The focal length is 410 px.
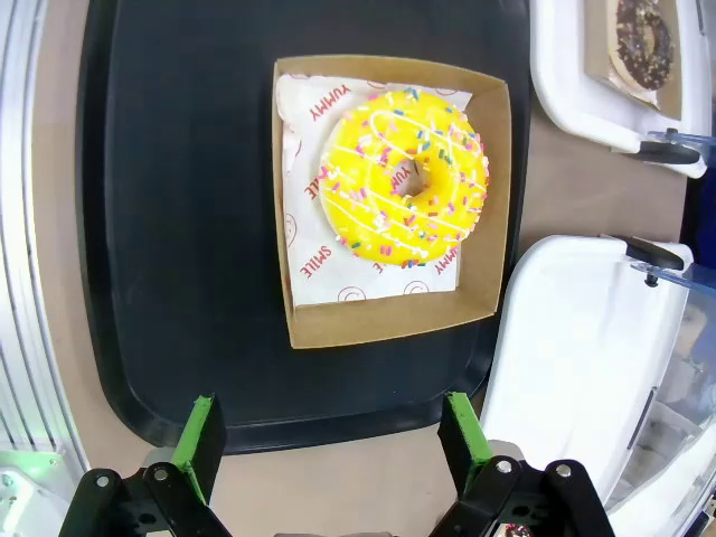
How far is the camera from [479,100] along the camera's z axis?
0.711 ft

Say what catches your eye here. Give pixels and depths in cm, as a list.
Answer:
- tray (178, 224): 20.3 cm

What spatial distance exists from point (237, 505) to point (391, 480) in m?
0.126

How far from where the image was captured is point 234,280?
0.727 feet

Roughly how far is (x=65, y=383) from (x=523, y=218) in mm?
331

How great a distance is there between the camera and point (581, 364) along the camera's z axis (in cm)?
34.4

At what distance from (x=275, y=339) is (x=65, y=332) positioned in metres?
0.132

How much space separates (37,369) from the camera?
12.14 inches

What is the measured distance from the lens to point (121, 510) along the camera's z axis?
7.6 centimetres

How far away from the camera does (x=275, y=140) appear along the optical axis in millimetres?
186

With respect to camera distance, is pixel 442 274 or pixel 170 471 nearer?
pixel 170 471

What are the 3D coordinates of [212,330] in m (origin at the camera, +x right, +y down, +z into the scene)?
(-0.086, 0.032, 0.225)

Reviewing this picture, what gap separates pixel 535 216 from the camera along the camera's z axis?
278 mm

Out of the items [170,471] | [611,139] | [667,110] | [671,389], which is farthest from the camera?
[671,389]

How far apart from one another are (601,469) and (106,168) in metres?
0.630

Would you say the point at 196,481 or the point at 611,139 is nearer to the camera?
the point at 196,481

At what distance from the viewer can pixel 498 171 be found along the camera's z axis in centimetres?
22.4

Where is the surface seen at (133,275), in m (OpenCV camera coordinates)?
(-0.125, 0.000, 0.202)
